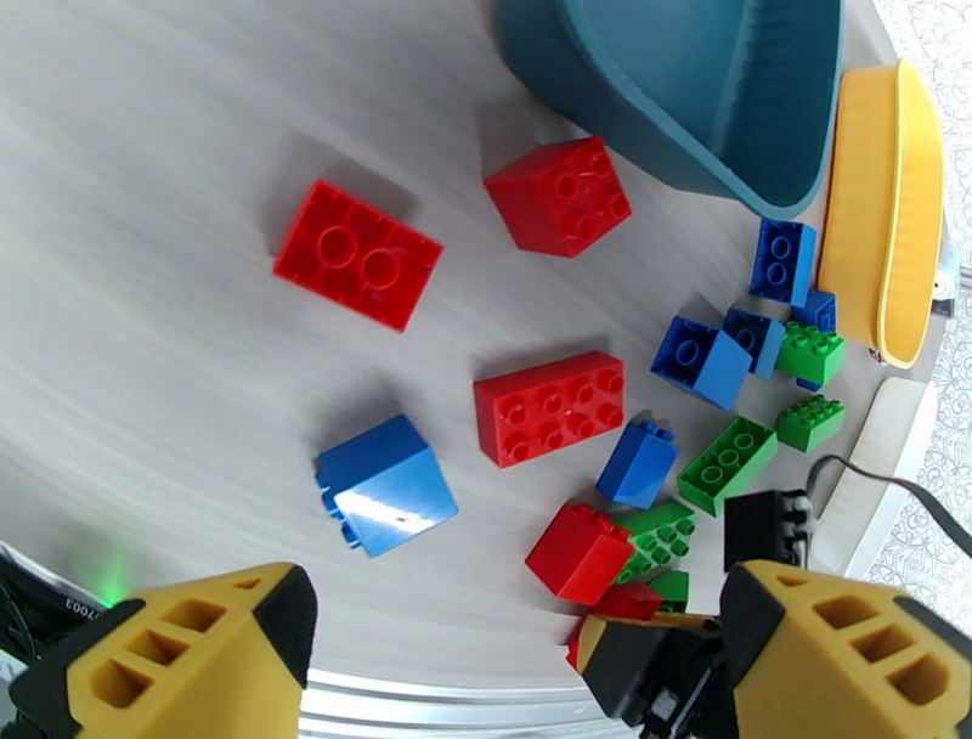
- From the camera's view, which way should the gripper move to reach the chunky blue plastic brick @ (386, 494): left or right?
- left
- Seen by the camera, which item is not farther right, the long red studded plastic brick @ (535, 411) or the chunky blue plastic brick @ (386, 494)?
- the chunky blue plastic brick
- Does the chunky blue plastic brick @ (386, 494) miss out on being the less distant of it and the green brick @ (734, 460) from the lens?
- no
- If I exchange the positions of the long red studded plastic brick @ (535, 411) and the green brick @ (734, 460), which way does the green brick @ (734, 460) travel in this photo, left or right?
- left
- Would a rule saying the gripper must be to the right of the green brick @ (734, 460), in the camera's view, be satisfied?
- no
